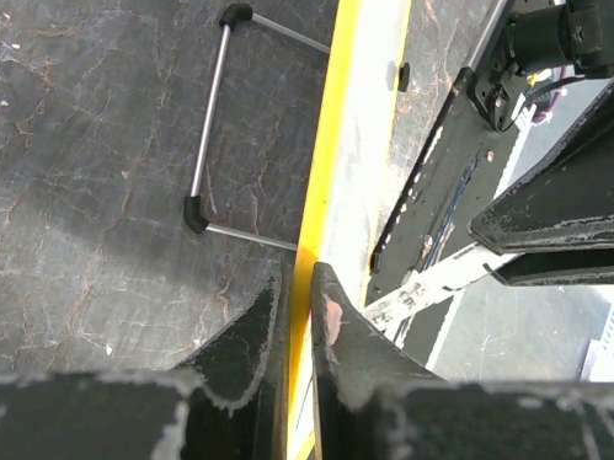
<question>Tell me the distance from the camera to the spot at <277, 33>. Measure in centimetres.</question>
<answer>38.3</answer>
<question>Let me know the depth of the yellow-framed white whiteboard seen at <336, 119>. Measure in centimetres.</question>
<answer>15.0</answer>
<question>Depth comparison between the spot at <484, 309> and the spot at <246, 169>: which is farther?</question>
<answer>spot at <484, 309></answer>
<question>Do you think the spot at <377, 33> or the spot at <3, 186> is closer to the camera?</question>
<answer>spot at <377, 33></answer>
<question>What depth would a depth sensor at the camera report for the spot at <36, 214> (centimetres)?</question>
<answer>29.2</answer>
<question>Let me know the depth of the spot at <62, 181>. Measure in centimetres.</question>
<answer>29.8</answer>
